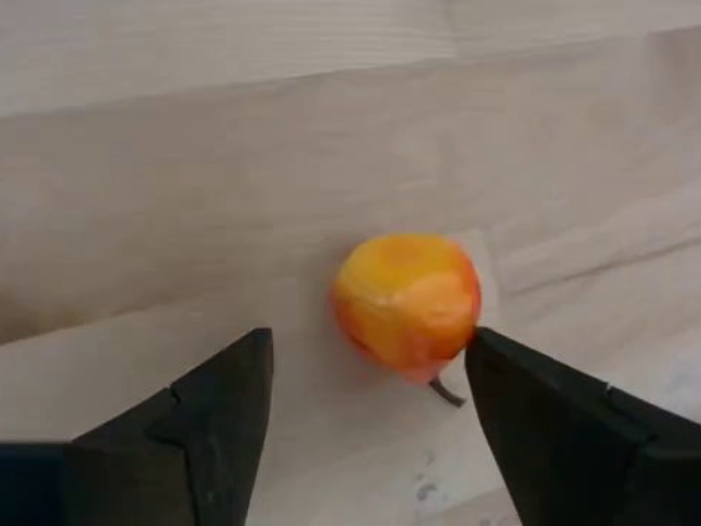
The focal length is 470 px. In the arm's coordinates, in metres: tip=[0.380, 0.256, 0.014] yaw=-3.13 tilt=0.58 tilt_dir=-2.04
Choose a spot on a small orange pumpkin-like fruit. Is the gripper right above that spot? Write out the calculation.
Small orange pumpkin-like fruit: pixel (405, 285)
Going straight down, the gripper lands at: (368, 344)
Gap right in the picture ≈ 0.000 m
Gap up in the picture ≈ 0.012 m
Picture right, in the arm's axes = (cos(yaw), sin(yaw)) = (cos(-3.13), sin(-3.13)) = (-1.000, -0.012)
Picture up, in the arm's axes = (-sin(yaw), cos(yaw)) = (0.012, -1.000)
Move = gap right × picture right + gap up × picture up = 0.000 × (-1.000, -0.012) + 0.012 × (0.012, -1.000) = (0.000, -0.012) m
New position = tip + move = (0.380, 0.256) + (0.000, -0.012) = (0.380, 0.244) m
Distance to move = √(0.000² + (-0.012)²) = 0.012 m
Lined up (within 0.02 m)? 0.012 < 0.02, so yes
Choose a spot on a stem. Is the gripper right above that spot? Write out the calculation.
Stem: pixel (444, 392)
Going straight down, the gripper lands at: (368, 344)
Gap right in the picture ≈ 0.025 m
Gap up in the picture ≈ -0.012 m
Picture right, in the arm's axes = (cos(yaw), sin(yaw)) = (cos(-3.13), sin(-3.13)) = (-1.000, -0.012)
Picture up, in the arm's axes = (-sin(yaw), cos(yaw)) = (0.012, -1.000)
Move = gap right × picture right + gap up × picture up = 0.025 × (-1.000, -0.012) + (-0.012) × (0.012, -1.000) = (-0.025, 0.012) m
New position = tip + move = (0.380, 0.256) + (-0.025, 0.012) = (0.355, 0.268) m
Distance to move = √((-0.025)² + 0.012²) = 0.028 m
Lined up (within 0.02 m)? 0.028 ≥ 0.02, so no
